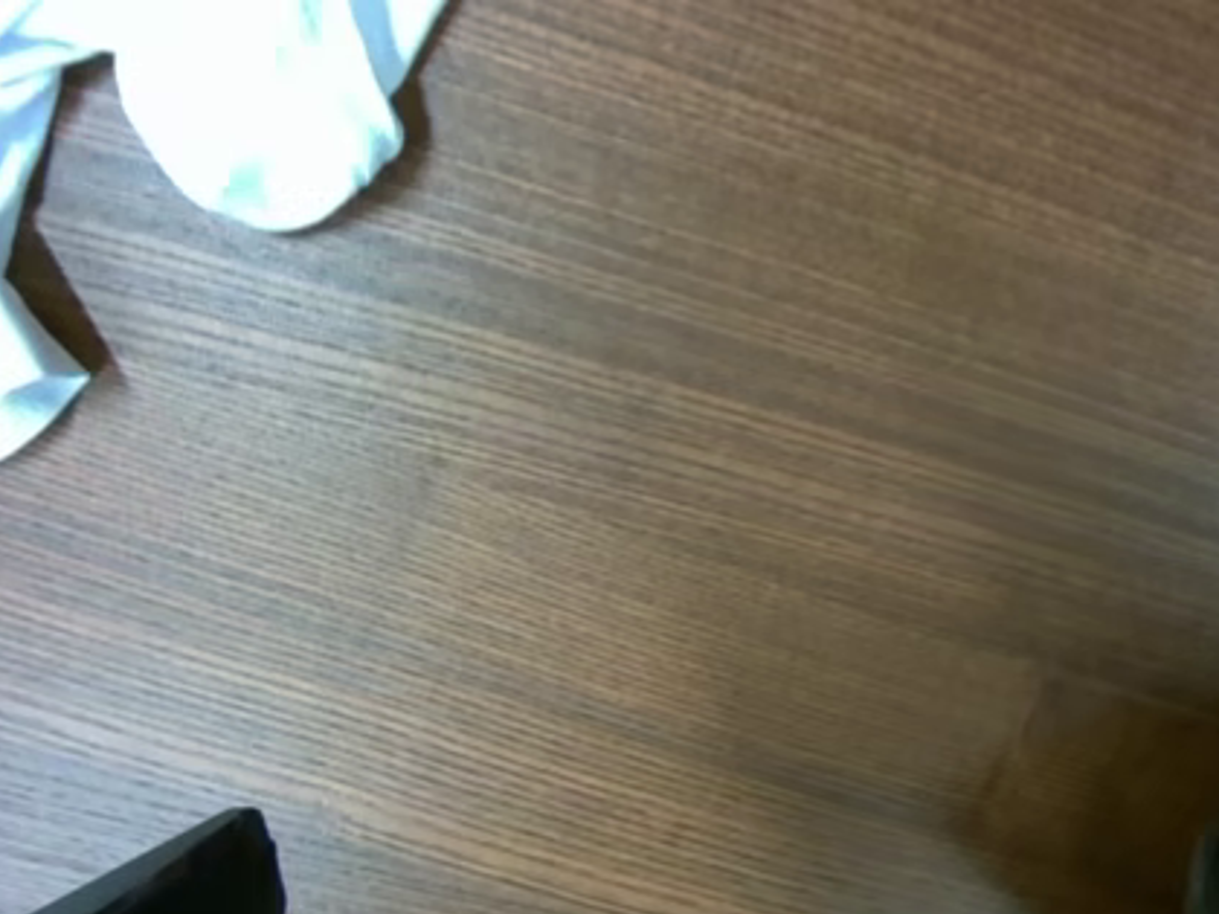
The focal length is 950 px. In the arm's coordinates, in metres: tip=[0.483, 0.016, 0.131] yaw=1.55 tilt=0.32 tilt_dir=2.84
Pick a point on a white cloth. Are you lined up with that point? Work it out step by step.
White cloth: at (259, 76)
Going straight down, the gripper lands at: (687, 571)
Gap right in the image ~ -0.089 m
Gap up in the image ~ 0.109 m
Image right, in the arm's axes = (cos(yaw), sin(yaw)) = (cos(1.55), sin(1.55)) = (0.021, 1.000)
Image up, in the arm's axes = (-sin(yaw), cos(yaw)) = (-1.000, 0.021)
Move = gap right * image right + gap up * image up = -0.089 * (0.021, 1.000) + 0.109 * (-1.000, 0.021) = (-0.111, -0.087) m
New position = tip + move = (0.483, 0.016) + (-0.111, -0.087) = (0.372, -0.071) m
Length of the move = sqrt((-0.111)**2 + (-0.087)**2) = 0.141 m
Lined up (within 0.02 m)? 0.141 >= 0.02, so no
